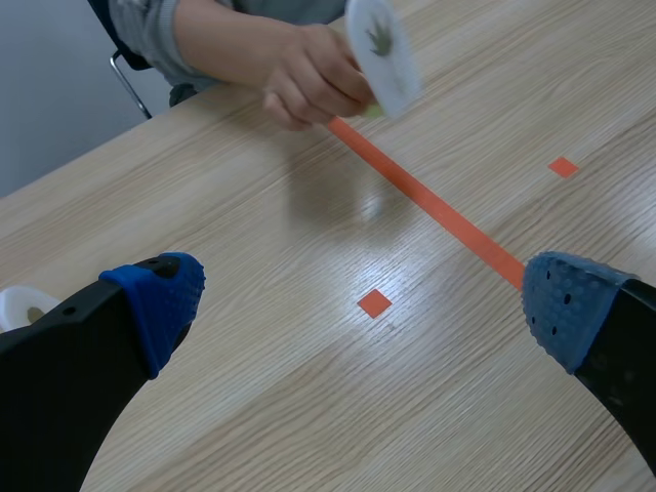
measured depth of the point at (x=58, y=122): 87 cm.
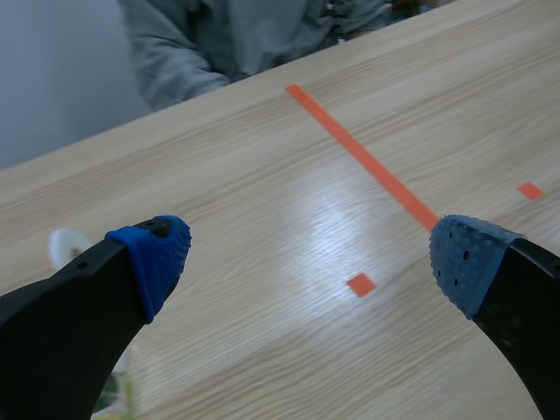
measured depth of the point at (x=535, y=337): 8 cm.
